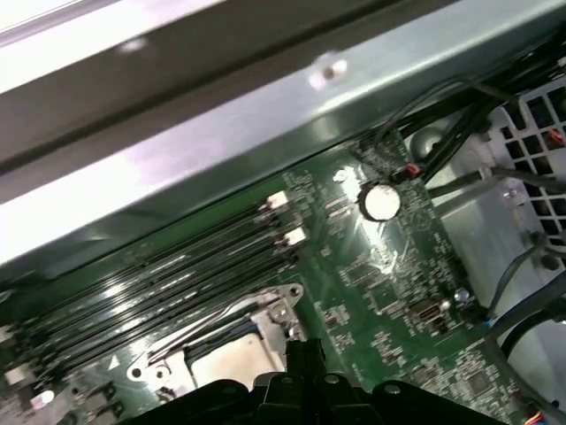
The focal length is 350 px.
How long would a straight line from the spot at column 378, row 261 to the cpu at pixel column 232, row 363 be (millimetres)? -> 99
what depth is the cpu at pixel column 232, row 363 at
[millimetres] -> 184
Depth of the spot at column 394, row 377 from the viewer (millimetres)? -> 201
How distant is the spot at column 137, row 294 from the spot at column 49, row 34 (millimetres)? -> 160
Between the spot at column 45, row 38 and the spot at column 69, row 253, which is nearer the lens? -> spot at column 69, row 253
Between the spot at column 69, row 253 and the spot at column 45, row 38, how far is it (millimetres)? -> 142
